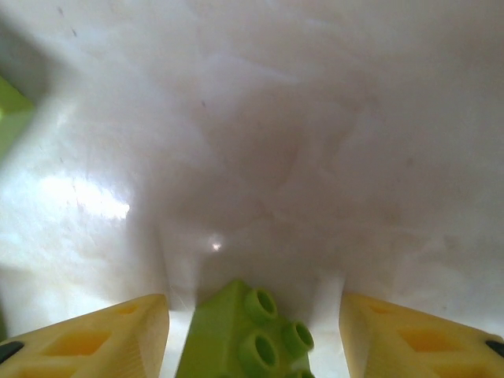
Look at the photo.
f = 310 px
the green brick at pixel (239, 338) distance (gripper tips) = 2.2 cm
